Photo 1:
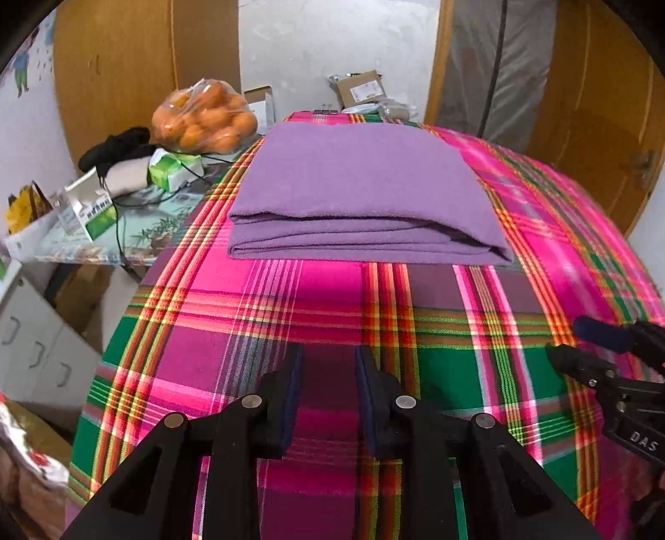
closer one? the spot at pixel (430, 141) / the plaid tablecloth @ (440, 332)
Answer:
plaid tablecloth @ (440, 332)
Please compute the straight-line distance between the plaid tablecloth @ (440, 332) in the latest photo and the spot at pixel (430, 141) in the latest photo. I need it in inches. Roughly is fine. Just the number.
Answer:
8
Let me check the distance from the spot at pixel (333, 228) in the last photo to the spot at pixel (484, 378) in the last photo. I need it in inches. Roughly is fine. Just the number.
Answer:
5
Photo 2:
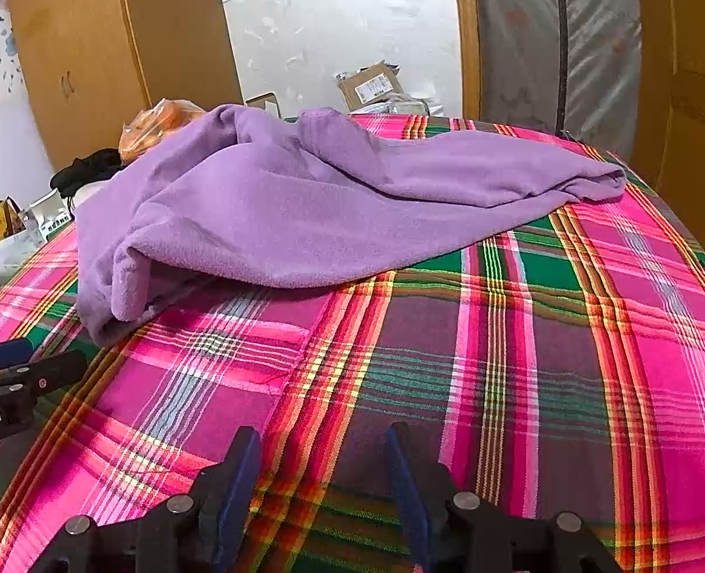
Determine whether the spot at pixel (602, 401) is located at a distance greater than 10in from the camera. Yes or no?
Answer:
no
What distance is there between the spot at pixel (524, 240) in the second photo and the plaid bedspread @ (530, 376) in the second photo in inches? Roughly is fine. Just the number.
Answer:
5
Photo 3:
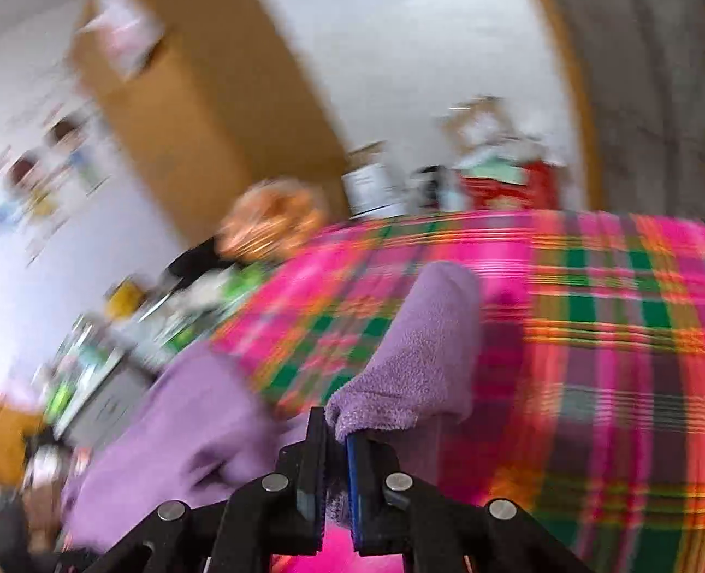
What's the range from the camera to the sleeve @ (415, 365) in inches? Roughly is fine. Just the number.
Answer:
5
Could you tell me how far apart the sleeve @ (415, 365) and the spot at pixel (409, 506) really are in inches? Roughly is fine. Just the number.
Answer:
3
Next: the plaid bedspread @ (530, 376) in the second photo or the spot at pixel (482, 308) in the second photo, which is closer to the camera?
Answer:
plaid bedspread @ (530, 376) in the second photo
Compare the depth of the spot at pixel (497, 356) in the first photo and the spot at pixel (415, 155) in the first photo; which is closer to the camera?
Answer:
spot at pixel (497, 356) in the first photo
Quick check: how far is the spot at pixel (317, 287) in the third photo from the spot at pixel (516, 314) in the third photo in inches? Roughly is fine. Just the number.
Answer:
10
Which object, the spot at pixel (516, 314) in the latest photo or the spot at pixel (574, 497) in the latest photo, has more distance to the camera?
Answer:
spot at pixel (516, 314) in the latest photo
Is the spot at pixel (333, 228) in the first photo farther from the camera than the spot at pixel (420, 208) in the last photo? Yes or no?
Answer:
no
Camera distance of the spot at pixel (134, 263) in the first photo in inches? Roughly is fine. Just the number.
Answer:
14
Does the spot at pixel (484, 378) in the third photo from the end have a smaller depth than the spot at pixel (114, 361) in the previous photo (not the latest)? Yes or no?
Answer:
yes
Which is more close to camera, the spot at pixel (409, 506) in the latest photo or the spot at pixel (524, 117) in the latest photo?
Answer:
spot at pixel (409, 506) in the latest photo
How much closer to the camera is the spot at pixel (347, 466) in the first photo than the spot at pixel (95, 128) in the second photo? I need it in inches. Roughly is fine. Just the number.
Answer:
37
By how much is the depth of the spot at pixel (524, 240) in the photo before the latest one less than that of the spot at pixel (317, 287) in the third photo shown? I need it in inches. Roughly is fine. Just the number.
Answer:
8
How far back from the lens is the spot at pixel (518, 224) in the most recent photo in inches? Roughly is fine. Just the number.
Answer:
14
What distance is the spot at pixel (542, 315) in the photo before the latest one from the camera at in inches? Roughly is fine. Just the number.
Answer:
7
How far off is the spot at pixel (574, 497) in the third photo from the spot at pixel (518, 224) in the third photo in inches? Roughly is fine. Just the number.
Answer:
12
